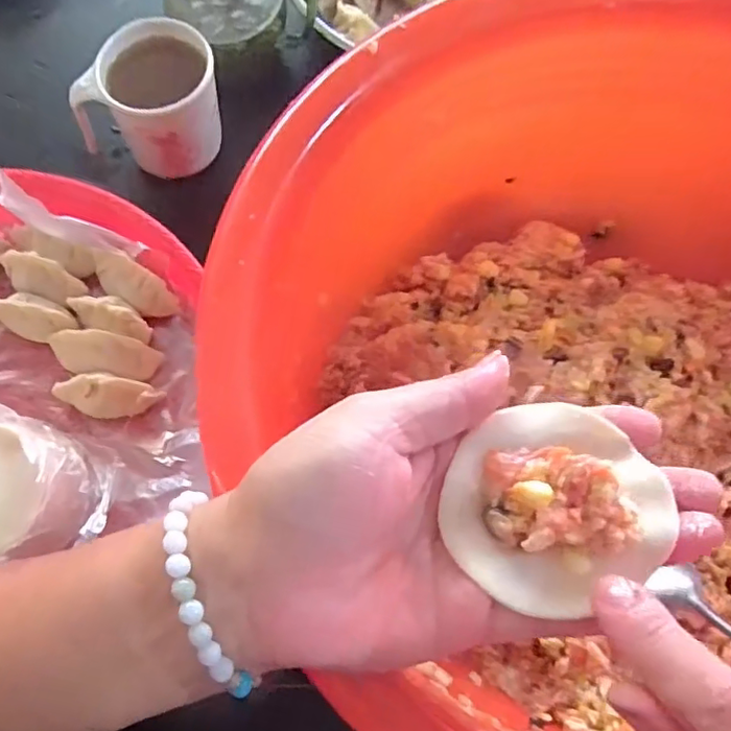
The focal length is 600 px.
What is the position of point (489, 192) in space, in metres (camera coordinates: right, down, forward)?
(0.075, -0.105, 0.420)

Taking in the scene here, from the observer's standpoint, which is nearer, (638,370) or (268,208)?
(268,208)

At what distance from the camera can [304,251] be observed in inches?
12.33

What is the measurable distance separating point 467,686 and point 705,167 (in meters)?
0.34

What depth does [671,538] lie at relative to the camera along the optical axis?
199mm

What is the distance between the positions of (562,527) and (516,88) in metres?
0.28

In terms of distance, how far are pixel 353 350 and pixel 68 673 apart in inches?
9.53

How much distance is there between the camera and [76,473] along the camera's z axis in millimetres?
317

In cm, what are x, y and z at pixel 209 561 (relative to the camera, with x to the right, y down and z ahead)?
(-4.9, 6.1, 17.5)

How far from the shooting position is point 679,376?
13.71 inches

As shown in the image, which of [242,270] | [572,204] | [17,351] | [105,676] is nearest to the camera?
[105,676]

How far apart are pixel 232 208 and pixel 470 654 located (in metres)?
0.26

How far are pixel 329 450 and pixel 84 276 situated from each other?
297 millimetres

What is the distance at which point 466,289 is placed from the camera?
14.35 inches

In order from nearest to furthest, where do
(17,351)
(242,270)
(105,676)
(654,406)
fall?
(105,676) < (242,270) < (654,406) < (17,351)

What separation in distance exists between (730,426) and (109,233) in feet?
1.23

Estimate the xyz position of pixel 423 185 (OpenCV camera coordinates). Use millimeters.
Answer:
(31, -103, 388)

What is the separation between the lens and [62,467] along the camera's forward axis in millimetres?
311

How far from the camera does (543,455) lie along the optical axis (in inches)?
8.26

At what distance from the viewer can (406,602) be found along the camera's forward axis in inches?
7.33

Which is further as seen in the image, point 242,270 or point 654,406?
point 654,406

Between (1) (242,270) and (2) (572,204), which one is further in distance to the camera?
(2) (572,204)

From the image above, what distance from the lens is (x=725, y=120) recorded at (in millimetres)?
395
